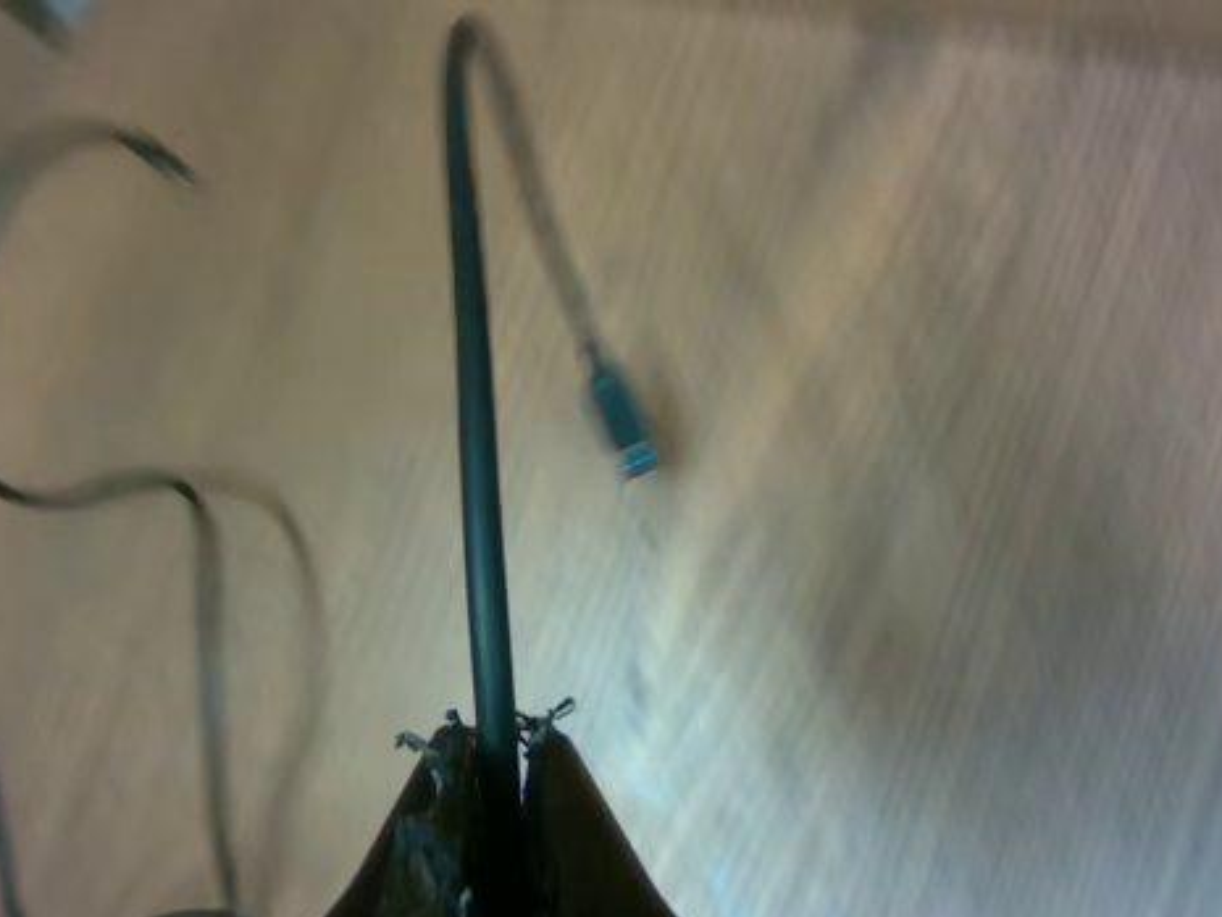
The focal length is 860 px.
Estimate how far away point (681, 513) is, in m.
0.306
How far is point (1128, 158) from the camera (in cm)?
28.2
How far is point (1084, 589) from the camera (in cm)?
26.5
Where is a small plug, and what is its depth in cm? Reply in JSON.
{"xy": [611, 390], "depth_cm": 31.9}
